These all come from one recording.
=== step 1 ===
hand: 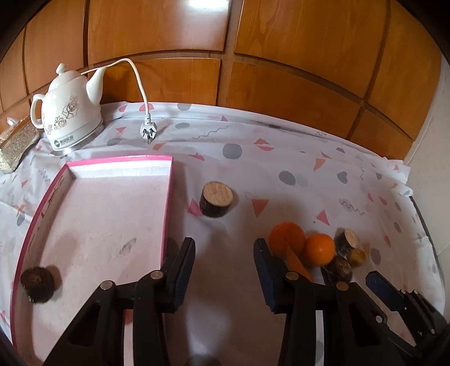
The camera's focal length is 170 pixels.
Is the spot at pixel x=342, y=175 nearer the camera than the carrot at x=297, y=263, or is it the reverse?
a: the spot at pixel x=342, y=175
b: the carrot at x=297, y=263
b: the carrot at x=297, y=263
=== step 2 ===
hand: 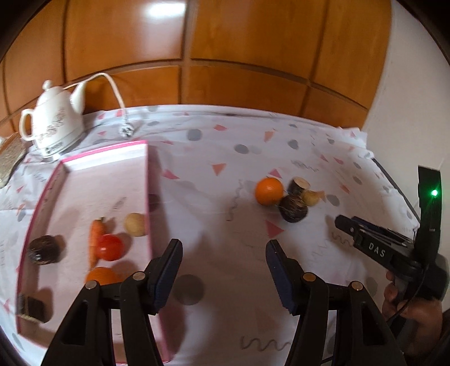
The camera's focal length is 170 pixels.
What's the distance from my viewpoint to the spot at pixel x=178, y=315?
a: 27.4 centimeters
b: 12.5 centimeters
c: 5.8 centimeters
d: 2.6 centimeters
b: 12.5 centimeters
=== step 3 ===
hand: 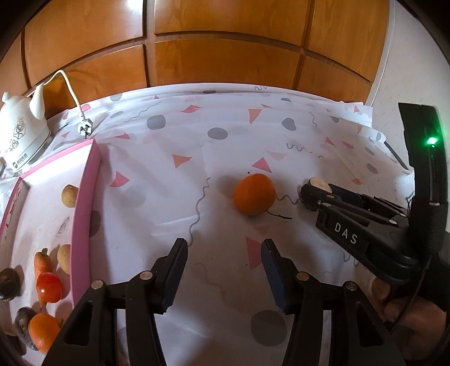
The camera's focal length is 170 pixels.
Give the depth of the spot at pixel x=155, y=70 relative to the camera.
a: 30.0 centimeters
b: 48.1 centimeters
a: 30.0 centimeters
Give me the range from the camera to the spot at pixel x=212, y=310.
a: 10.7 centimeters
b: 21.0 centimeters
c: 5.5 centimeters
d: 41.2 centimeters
a: 10.7 centimeters
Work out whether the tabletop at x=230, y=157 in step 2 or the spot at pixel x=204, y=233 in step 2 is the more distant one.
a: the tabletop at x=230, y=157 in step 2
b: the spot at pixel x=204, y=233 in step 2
a: the tabletop at x=230, y=157 in step 2
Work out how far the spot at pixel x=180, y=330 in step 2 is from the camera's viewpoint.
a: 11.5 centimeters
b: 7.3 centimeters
a: 11.5 centimeters
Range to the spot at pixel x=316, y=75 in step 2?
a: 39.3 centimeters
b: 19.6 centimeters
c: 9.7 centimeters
a: 39.3 centimeters
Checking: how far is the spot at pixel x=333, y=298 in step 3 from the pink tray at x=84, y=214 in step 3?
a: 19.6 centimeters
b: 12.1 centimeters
a: 19.6 centimeters
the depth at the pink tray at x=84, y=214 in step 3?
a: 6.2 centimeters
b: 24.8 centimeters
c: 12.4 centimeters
c: 12.4 centimeters
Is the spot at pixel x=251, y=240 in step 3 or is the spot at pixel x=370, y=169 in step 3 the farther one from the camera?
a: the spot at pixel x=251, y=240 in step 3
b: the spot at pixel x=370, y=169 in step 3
b: the spot at pixel x=370, y=169 in step 3
